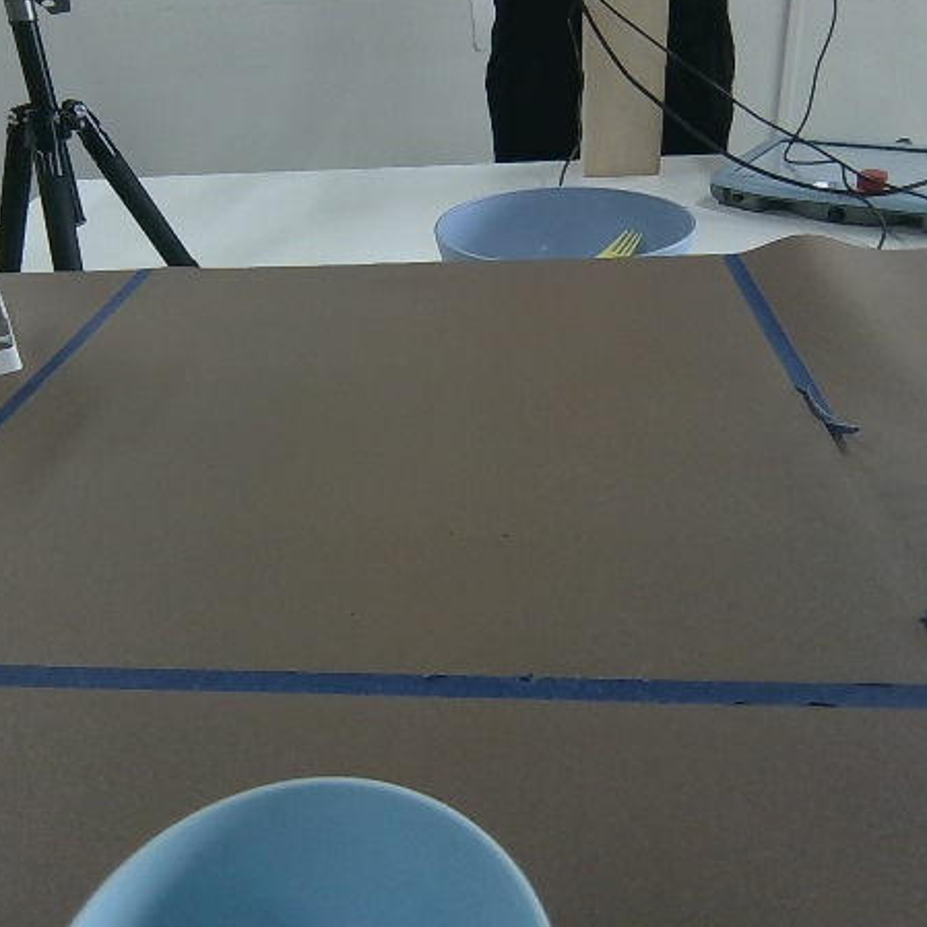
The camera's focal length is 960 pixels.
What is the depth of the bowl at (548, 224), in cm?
73.1
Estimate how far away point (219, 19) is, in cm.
229.2
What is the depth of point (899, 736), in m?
0.278
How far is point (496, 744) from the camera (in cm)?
28.5
